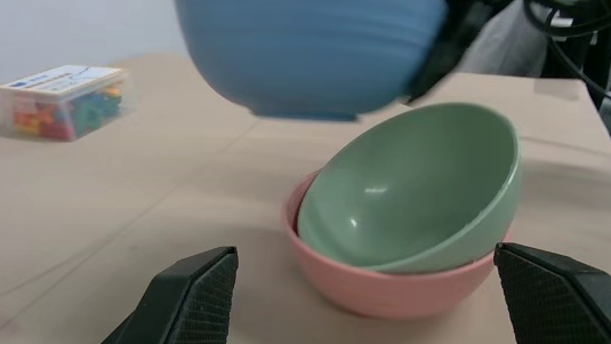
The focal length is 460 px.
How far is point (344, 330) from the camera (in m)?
0.260
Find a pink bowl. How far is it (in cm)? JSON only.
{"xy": [364, 293], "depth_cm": 23.0}
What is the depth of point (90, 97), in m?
0.534
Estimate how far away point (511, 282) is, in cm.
9.7
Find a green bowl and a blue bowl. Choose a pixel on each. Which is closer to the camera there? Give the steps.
Green bowl: at (418, 197), depth ≈ 30.1 cm
Blue bowl: at (294, 41), depth ≈ 19.9 cm
Comparison: 19.9 < 30.1
Closer to the camera: blue bowl
